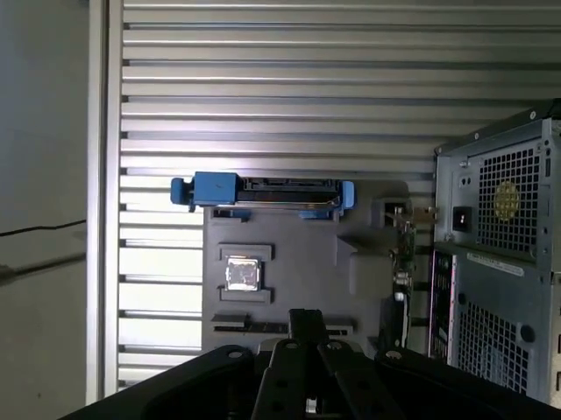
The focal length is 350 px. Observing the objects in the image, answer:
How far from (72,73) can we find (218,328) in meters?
1.258

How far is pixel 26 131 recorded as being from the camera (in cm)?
122.8

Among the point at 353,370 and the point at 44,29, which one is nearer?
the point at 353,370

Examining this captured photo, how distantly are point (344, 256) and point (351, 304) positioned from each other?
6.1 cm

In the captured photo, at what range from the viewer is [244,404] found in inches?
4.17

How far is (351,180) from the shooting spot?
0.365 meters

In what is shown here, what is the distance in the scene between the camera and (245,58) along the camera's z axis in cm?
37.3

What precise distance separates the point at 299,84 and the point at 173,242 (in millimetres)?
220

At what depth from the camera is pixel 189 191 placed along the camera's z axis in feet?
0.735

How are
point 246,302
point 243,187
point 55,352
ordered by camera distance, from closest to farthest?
point 243,187
point 246,302
point 55,352

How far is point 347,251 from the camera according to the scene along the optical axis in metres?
0.326

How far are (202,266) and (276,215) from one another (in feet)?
0.317

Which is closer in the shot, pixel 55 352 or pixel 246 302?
pixel 246 302

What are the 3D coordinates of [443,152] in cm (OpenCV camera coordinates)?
(16.4, -6.1, 34.6)

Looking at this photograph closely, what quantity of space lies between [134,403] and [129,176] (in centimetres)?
33.8

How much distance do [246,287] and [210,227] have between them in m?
0.073

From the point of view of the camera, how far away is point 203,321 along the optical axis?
1.224ft

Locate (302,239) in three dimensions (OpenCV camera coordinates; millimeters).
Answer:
(23, 27, 367)

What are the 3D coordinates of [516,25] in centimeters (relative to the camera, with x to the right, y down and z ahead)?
(24.8, -19.8, 36.1)

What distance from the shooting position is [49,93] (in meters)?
1.222

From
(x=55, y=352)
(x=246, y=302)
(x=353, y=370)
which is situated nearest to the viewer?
(x=353, y=370)

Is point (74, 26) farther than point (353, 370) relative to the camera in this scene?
Yes

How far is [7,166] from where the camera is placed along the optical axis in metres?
1.233
